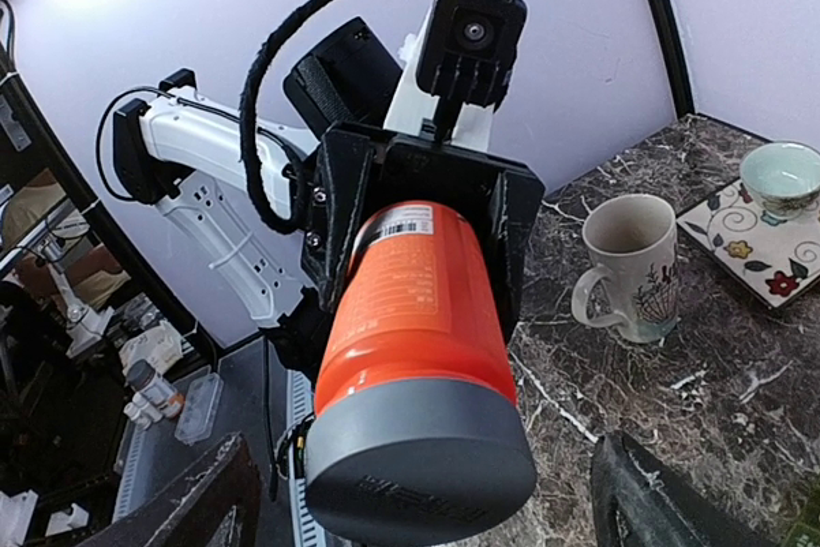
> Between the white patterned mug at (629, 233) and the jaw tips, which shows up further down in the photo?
The jaw tips
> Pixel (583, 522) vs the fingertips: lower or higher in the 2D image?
Lower
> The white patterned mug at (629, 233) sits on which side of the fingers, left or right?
Right
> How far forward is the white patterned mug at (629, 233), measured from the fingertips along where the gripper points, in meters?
0.338 m
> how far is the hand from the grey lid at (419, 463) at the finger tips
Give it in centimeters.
1.2 cm
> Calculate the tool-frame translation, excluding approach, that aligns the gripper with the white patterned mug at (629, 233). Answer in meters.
Right by 0.208 m, down by 0.114 m
